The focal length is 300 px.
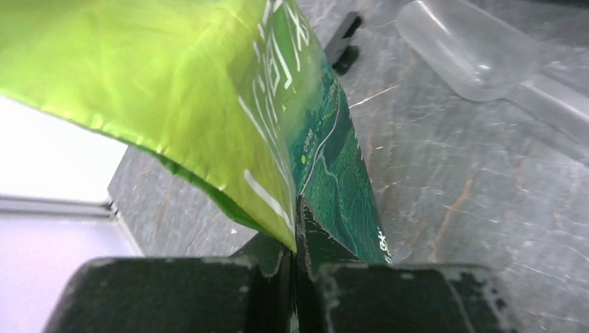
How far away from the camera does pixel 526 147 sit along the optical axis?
0.793ft

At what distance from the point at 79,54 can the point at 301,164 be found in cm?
10.2

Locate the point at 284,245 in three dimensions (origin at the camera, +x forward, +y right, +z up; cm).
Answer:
(8.9, -0.4, -2.3)

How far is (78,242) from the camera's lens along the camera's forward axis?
0.522 m

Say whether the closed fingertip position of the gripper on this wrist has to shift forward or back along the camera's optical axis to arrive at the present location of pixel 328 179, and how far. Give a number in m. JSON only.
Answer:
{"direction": "forward", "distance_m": 0.022}

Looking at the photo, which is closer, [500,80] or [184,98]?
[184,98]

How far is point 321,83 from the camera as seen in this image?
18.3cm

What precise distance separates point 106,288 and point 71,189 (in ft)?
2.212

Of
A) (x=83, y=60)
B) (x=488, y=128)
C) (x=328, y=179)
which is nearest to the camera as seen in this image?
(x=83, y=60)

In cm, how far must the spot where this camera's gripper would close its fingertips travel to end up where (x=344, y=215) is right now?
4.2

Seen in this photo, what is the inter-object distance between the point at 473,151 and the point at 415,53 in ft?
0.384

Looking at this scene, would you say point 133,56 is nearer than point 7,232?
Yes

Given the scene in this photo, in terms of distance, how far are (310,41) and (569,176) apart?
0.717ft

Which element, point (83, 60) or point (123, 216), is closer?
point (83, 60)

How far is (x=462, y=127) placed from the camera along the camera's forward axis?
0.270 metres

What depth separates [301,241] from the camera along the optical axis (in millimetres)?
91

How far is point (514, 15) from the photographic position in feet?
0.866

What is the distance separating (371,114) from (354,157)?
0.418ft

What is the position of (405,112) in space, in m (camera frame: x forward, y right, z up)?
(0.300, 0.107, 0.055)

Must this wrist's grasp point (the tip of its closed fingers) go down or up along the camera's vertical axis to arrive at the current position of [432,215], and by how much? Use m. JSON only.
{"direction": "down", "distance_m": 0.025}

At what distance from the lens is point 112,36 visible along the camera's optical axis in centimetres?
7.1

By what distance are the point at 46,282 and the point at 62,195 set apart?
19.1 centimetres

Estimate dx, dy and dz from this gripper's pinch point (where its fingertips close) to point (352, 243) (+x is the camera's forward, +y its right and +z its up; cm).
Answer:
(2.4, 3.2, -2.6)

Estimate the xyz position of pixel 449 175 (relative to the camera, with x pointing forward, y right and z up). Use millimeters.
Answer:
(268, 134, -8)

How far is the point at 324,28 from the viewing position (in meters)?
0.374

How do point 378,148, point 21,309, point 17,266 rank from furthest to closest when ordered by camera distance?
point 17,266, point 21,309, point 378,148

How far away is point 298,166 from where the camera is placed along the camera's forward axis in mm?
148
